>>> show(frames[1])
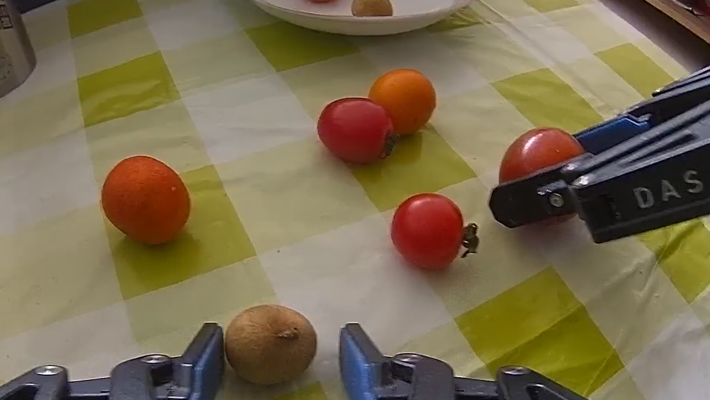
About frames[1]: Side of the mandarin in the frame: left.
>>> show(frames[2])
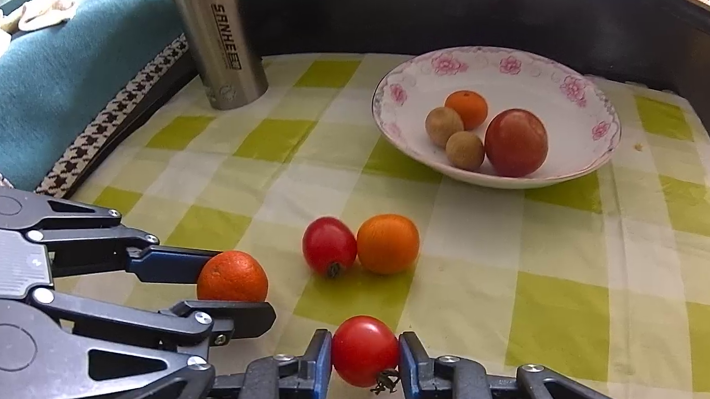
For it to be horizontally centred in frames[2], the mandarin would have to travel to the right.
